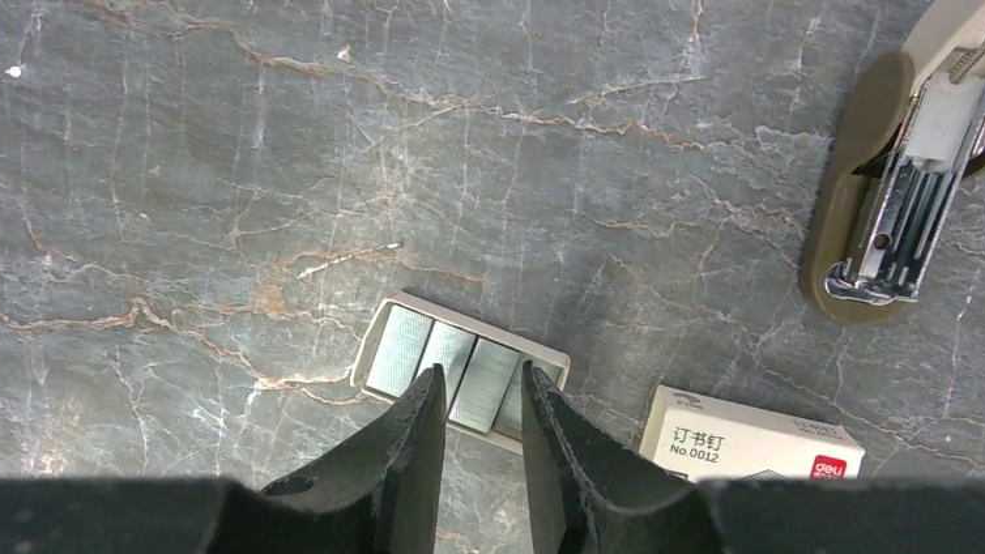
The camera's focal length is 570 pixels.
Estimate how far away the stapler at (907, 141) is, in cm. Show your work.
Real span ≈ 3.2 cm
Edge pixels: (847, 104), (965, 177)
Span in pixels = √((965 − 847)² + (177 − 104)²) = 139 px
Distance from the camera = focal length × real span / span in pixels = 570 × 3.2 / 139 = 13.1 cm
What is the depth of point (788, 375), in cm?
16.3
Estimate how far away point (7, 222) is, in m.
0.183
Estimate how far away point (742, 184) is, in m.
0.155
